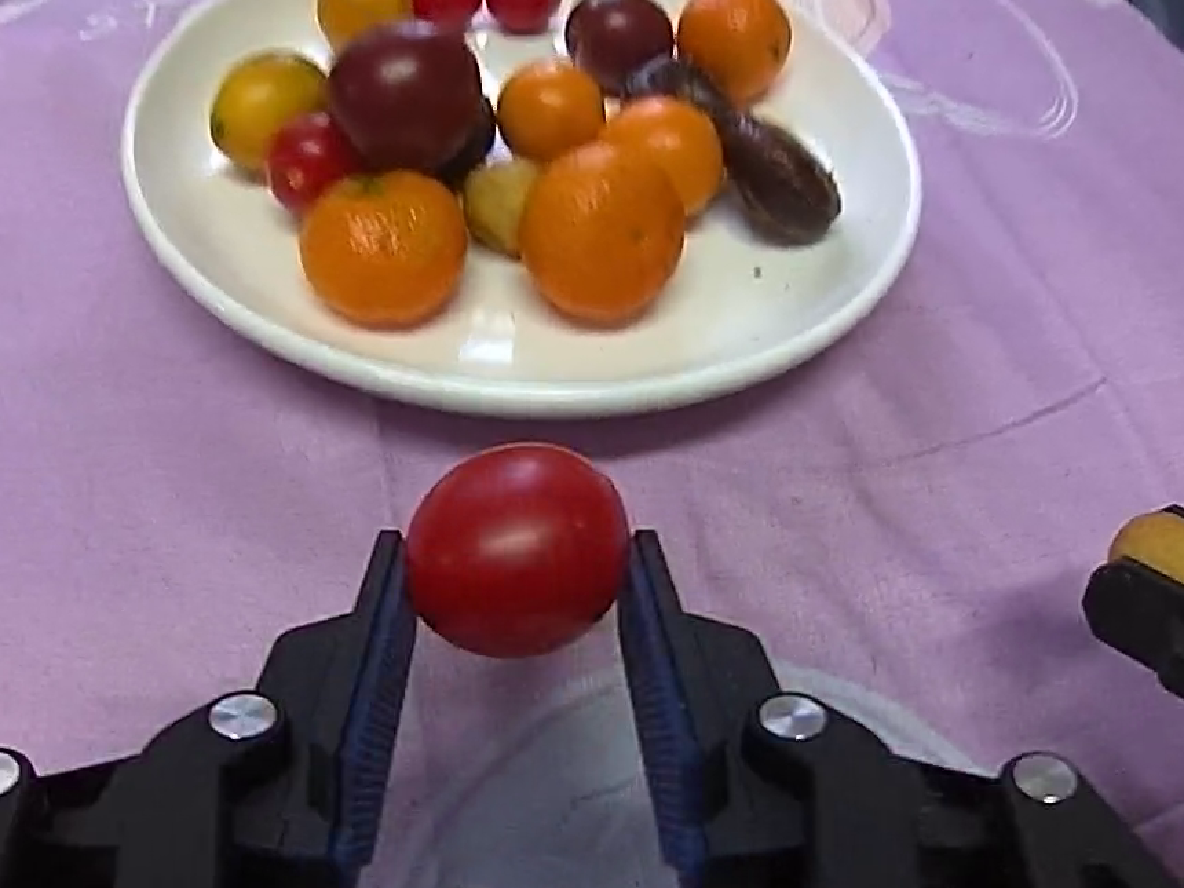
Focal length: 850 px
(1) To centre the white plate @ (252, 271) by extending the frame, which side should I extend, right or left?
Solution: Left.
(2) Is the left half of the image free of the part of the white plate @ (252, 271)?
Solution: No.
